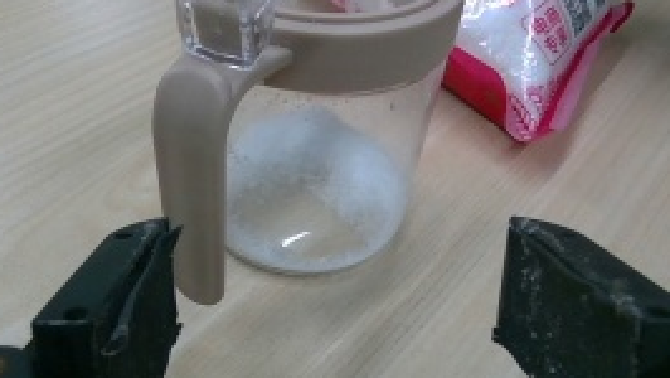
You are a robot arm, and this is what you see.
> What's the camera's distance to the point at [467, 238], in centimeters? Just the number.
21
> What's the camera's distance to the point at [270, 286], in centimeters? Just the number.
18
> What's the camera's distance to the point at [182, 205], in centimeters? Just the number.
13
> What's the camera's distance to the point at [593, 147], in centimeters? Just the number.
26
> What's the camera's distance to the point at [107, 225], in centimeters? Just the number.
20
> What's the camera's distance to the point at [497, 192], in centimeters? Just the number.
23
